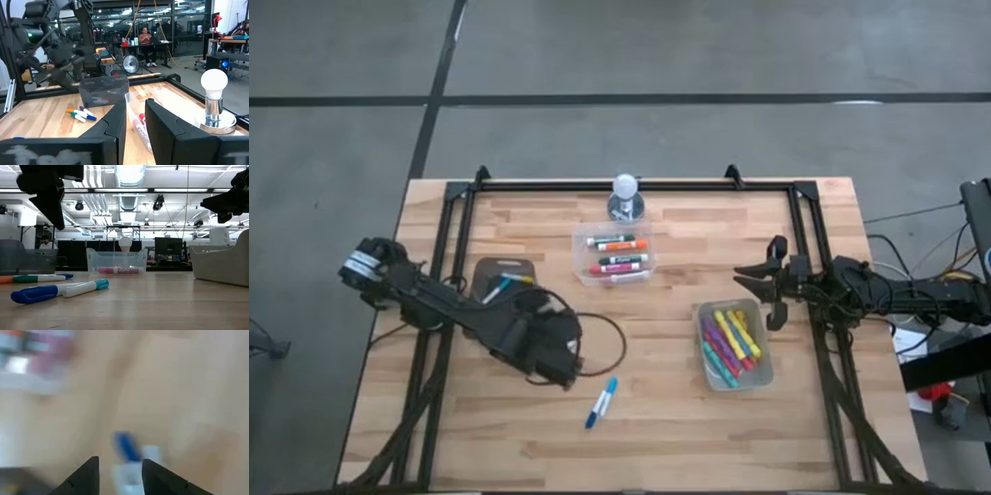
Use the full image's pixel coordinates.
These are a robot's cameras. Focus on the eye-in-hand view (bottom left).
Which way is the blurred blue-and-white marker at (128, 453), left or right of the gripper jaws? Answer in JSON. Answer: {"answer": "right"}
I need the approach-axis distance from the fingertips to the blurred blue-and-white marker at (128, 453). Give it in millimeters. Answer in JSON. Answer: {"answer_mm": 101}
